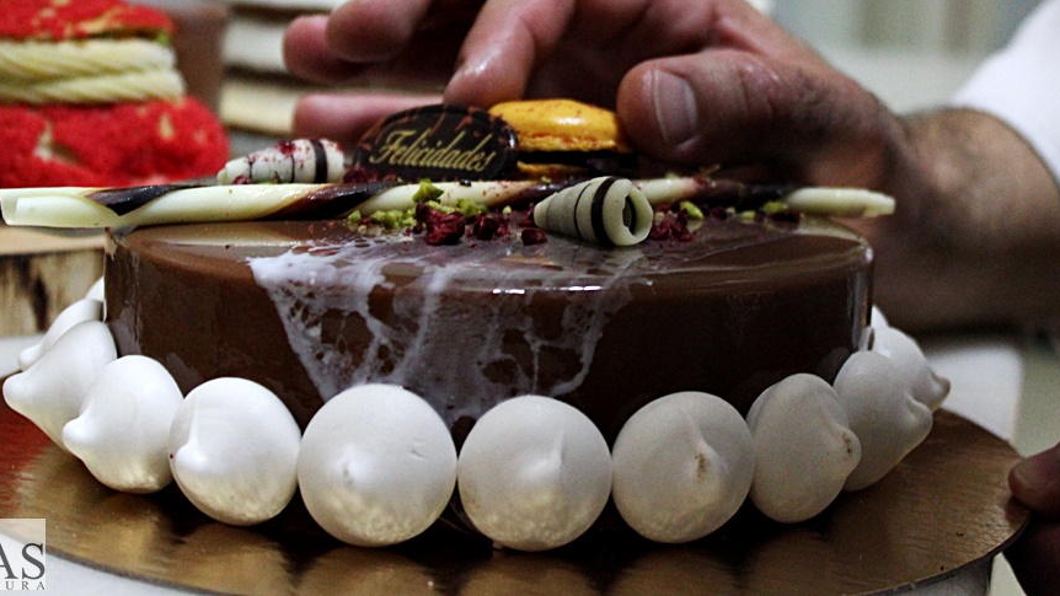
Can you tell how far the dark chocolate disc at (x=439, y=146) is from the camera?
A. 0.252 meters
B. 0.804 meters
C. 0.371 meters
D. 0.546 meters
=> D
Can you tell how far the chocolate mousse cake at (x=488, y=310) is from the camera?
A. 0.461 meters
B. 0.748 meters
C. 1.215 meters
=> A
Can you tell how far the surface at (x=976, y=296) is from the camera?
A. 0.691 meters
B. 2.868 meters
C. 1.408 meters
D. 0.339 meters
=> A
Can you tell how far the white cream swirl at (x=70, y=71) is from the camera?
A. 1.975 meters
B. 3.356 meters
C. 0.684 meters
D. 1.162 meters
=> C
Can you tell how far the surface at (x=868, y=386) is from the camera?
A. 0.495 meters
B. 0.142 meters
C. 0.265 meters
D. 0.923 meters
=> A
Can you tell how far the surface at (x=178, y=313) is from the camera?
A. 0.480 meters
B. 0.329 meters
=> A
